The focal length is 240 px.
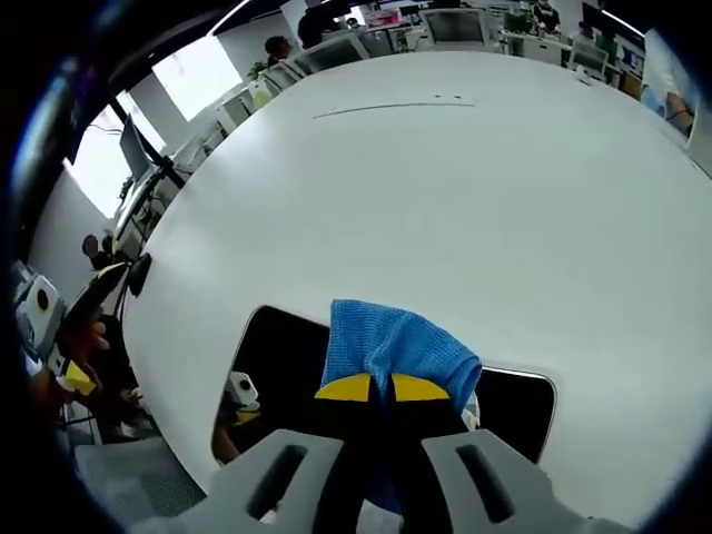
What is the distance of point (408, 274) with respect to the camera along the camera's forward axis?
0.163 meters

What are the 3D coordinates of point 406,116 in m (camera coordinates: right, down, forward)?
(0.056, -0.224, 0.281)

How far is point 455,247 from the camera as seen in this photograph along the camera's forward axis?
0.531 ft

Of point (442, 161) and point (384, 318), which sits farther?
point (442, 161)

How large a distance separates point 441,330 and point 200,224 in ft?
1.307

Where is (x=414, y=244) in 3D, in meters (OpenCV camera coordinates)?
(0.035, -0.021, 0.174)

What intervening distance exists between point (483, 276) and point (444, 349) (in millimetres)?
65

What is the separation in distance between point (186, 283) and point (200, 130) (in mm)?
4992

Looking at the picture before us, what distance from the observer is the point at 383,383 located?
3.98 inches

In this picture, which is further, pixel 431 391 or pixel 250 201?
pixel 250 201

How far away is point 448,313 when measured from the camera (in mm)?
142

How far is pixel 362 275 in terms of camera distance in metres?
0.174

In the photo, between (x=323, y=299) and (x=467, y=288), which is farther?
(x=323, y=299)

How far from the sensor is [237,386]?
6.09 inches

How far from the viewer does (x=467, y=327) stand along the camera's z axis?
0.133 metres

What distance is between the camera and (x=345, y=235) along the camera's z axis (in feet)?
0.650

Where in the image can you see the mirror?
(278, 362)

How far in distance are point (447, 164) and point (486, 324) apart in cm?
16.0

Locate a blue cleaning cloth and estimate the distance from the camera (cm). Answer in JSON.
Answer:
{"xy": [396, 345], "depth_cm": 11.2}
